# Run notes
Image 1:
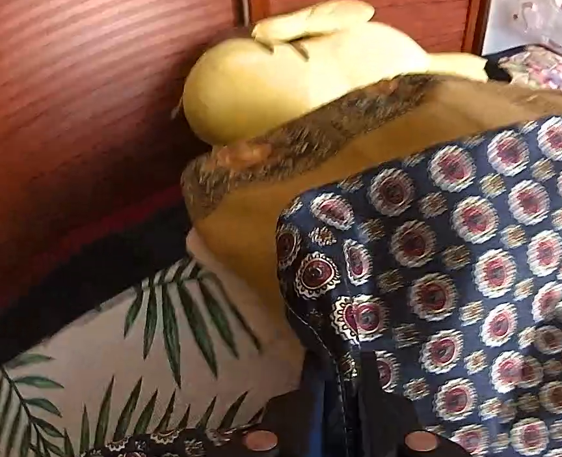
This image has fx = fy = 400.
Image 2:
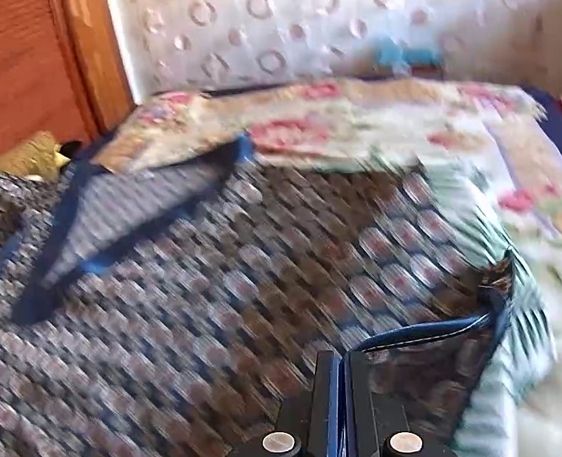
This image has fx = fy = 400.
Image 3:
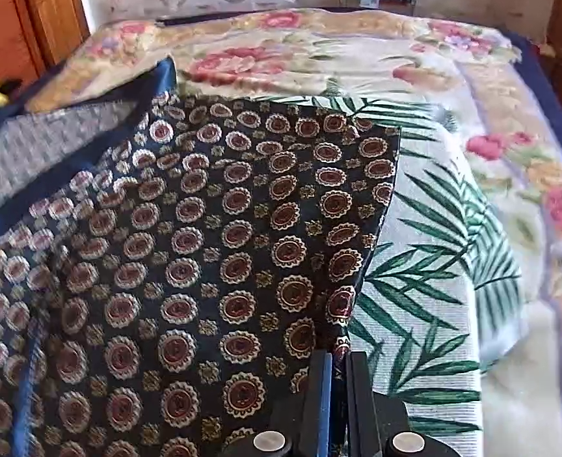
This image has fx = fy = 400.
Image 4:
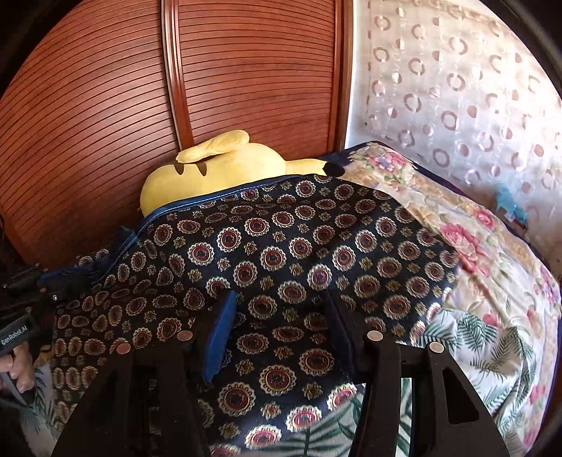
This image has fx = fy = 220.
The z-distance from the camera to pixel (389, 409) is 4.0 centimetres.
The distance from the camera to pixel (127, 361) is 5.3 centimetres.
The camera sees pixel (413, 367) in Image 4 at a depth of 5.9 centimetres.
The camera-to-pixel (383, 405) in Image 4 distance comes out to 4.1 centimetres.
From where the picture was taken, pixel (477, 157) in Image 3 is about 57.3 centimetres away.
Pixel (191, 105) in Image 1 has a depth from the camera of 51.6 centimetres.
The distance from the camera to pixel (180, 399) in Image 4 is 4.4 centimetres.
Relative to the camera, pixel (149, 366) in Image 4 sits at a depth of 5.5 centimetres.
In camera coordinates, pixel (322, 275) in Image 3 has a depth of 14.4 centimetres.
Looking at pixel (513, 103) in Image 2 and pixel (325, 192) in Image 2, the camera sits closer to pixel (325, 192) in Image 2.
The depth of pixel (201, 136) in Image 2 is 112.2 centimetres.
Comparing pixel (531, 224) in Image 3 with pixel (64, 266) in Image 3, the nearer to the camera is pixel (64, 266) in Image 3.
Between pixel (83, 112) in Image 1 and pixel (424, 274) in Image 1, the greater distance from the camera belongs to pixel (83, 112) in Image 1.
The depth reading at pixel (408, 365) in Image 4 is 6.0 centimetres.
